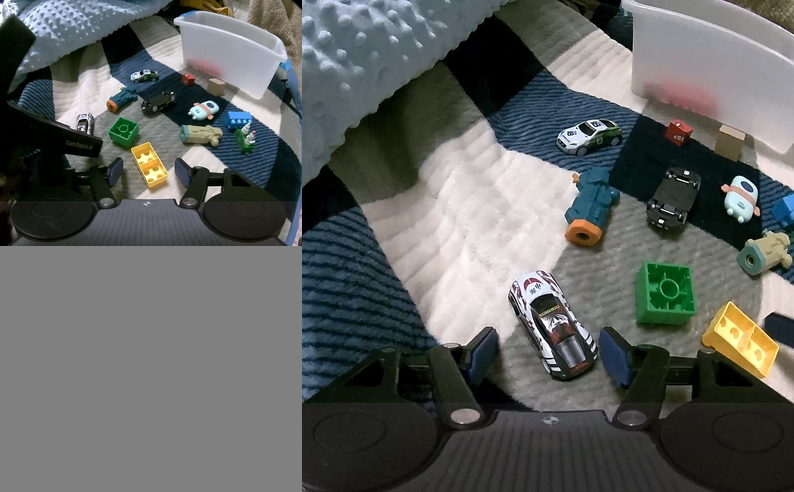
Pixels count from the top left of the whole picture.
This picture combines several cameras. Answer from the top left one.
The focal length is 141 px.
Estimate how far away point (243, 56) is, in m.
0.215
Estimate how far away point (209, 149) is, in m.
0.184
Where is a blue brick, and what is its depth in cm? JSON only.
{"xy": [238, 117], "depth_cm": 19.5}
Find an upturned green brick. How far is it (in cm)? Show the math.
Position in the image: (124, 131)
Edge pixels: (112, 126), (136, 137)
Size in the image = sqrt((136 - 112)^2 + (137 - 126)^2) = 26 px
Real size: about 3.6 cm
Depth = focal length * real size / size in the image = 141 * 3.6 / 26 = 19.5 cm
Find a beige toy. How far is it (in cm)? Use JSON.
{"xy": [200, 134], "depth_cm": 18.0}
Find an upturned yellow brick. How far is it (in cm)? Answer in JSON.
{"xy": [149, 164], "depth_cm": 15.6}
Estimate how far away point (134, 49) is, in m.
0.347
